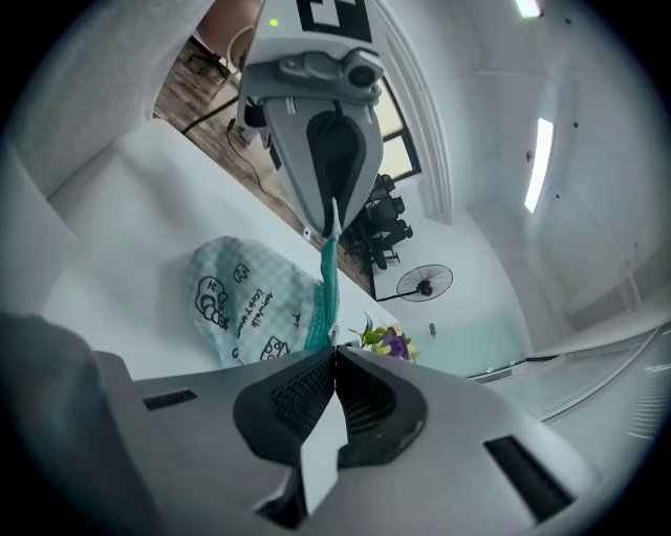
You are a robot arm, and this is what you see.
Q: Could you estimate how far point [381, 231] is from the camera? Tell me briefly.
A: 289 centimetres.
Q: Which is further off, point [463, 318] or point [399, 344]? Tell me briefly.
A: Farther: point [463, 318]
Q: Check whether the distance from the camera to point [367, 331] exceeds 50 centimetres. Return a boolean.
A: False
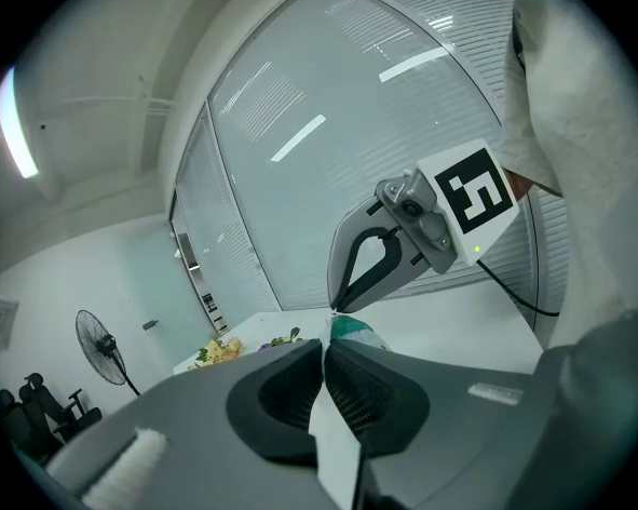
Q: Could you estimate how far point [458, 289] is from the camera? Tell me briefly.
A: 37 centimetres.
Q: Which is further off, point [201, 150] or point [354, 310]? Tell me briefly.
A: Farther: point [201, 150]
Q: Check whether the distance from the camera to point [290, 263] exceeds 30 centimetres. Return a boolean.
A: True
